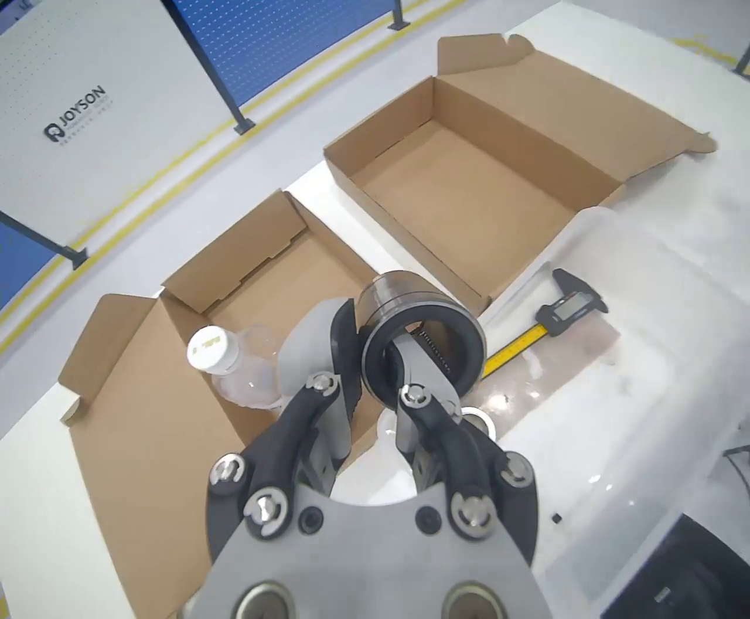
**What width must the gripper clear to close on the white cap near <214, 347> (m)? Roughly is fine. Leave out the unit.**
0.03

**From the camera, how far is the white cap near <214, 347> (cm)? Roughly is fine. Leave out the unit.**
18

